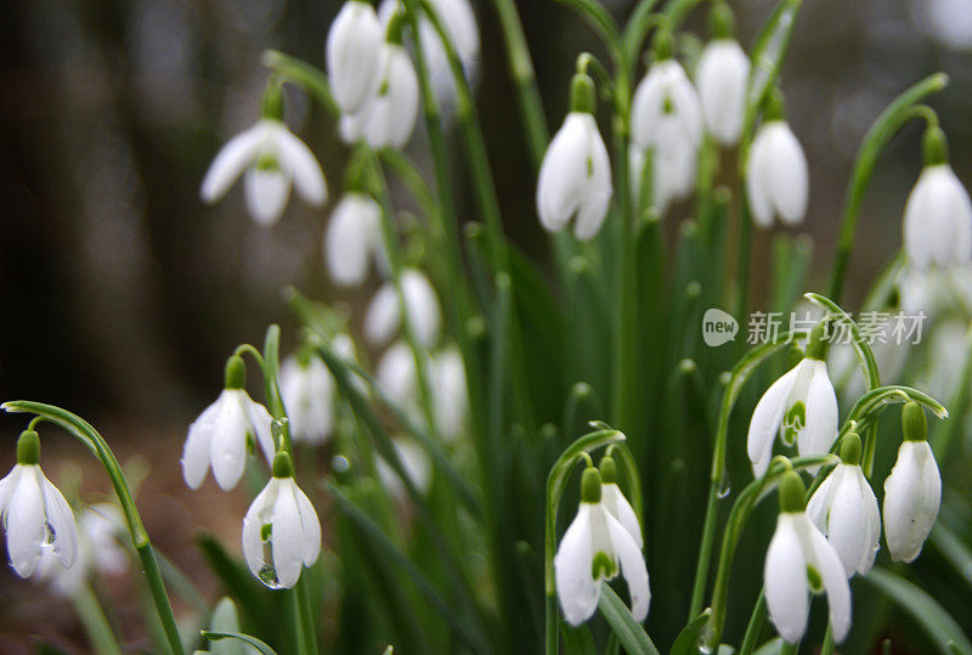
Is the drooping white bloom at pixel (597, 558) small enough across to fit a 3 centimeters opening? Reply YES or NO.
YES
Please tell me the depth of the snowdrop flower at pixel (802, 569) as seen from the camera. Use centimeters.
22.3 centimeters
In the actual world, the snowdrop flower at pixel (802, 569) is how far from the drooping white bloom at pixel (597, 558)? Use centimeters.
4.0 centimeters
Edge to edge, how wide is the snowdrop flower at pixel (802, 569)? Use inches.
0.5 inches
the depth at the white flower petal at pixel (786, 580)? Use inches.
8.8 inches
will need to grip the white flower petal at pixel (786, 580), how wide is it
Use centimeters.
0.7 centimeters
